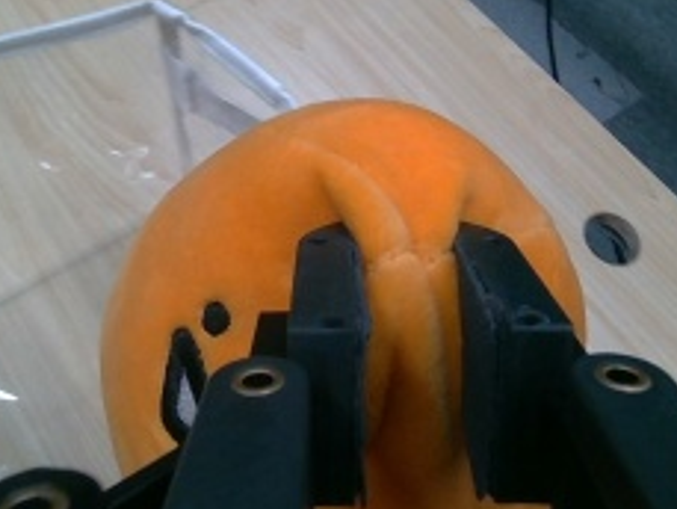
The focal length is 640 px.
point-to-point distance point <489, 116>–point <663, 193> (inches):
6.4
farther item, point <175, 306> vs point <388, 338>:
point <175, 306>
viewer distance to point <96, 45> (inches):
21.1
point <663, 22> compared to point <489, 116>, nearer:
point <489, 116>
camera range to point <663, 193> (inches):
21.5
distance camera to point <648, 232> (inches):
20.8
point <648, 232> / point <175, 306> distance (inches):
19.6
